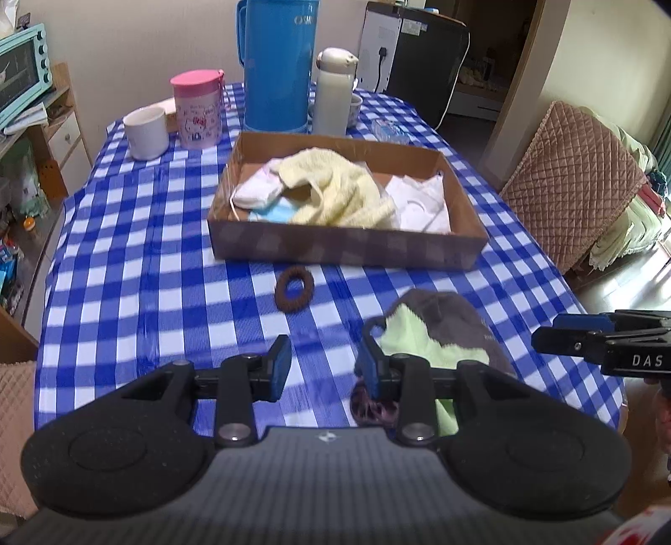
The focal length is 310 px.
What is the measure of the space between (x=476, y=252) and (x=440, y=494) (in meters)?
0.383

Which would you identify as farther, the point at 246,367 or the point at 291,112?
the point at 291,112

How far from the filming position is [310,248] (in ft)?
1.168

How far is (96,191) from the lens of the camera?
409mm

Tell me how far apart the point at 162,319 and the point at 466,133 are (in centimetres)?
314.7

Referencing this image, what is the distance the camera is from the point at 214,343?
29.7 centimetres

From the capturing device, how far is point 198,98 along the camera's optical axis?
451mm

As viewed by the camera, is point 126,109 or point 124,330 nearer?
point 124,330

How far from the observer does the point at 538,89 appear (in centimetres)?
142.1

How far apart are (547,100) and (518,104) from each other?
8.52 inches

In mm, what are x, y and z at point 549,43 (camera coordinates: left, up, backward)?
(-1385, 1381, -1184)

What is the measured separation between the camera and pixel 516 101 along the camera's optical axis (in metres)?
1.636

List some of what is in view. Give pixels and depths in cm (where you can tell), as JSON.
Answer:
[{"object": "pink cup", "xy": [197, 109], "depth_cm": 46.6}, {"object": "grey sock", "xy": [440, 312], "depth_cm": 32.2}, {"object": "blue flask", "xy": [279, 63], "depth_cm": 44.1}, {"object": "light green cloth", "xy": [420, 340], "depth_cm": 28.8}, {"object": "cardboard tray", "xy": [348, 247], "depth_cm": 35.7}, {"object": "brown hair tie", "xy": [295, 288]}]

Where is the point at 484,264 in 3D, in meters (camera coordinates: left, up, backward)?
(-0.230, 0.001, -0.416)

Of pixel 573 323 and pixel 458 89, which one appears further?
pixel 458 89

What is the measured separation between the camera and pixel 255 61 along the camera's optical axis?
1.446 ft

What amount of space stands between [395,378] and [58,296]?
1.381 feet

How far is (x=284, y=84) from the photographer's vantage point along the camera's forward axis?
47.6cm
